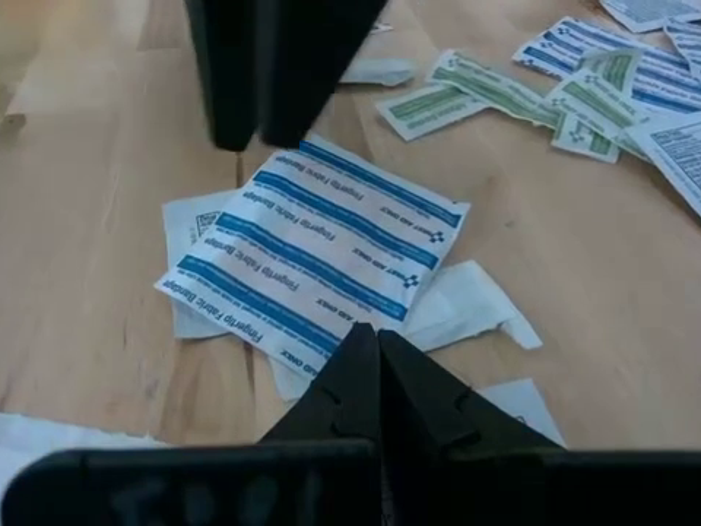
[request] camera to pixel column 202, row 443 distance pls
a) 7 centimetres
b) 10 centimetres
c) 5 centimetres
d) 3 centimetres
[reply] b
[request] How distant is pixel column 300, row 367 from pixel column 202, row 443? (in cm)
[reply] 3 centimetres
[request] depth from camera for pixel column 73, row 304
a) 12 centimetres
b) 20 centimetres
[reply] a
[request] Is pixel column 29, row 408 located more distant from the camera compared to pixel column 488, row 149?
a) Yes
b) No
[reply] b
